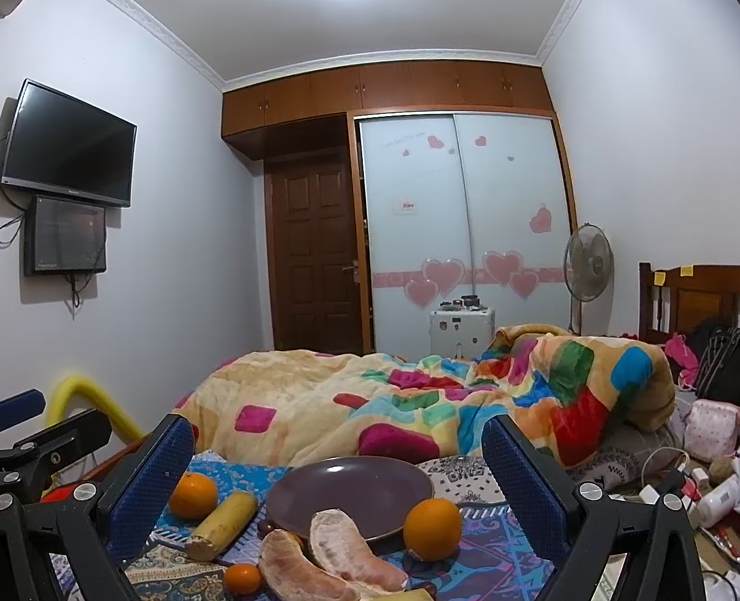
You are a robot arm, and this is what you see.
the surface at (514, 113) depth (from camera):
204.7 centimetres.
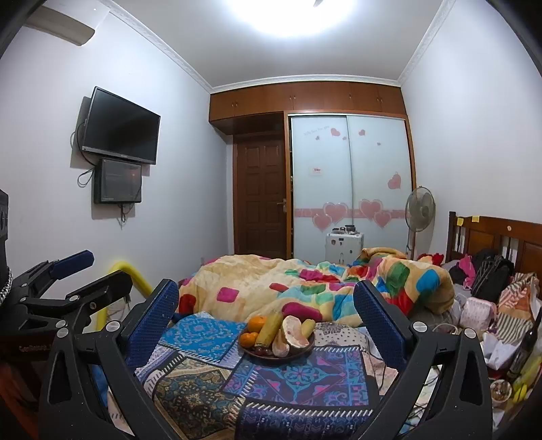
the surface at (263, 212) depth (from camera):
303.2 centimetres.
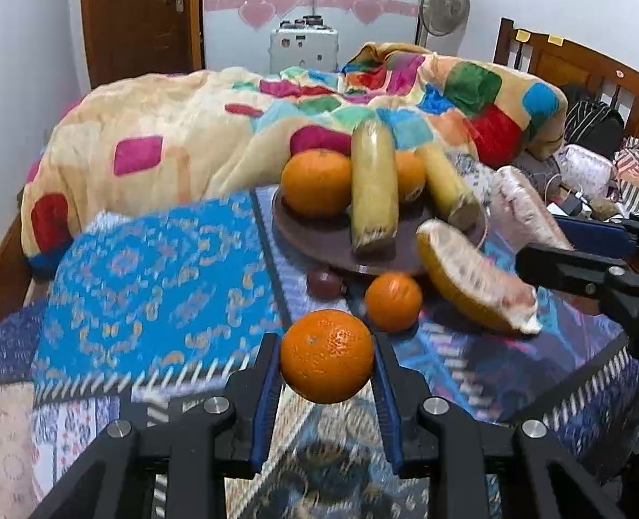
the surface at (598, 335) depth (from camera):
19.2 centimetres.
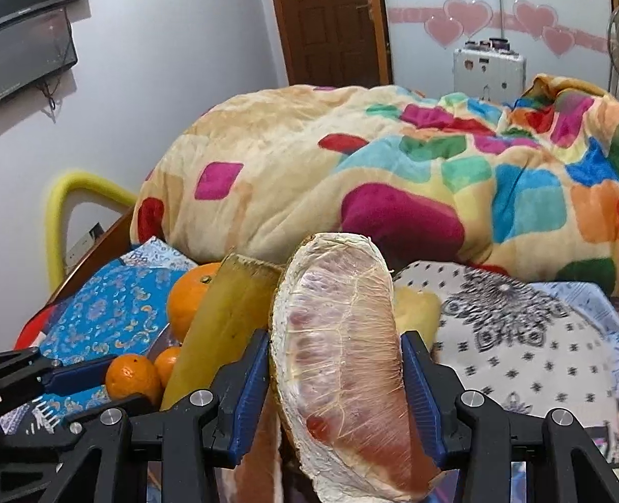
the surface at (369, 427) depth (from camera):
9.5 centimetres.
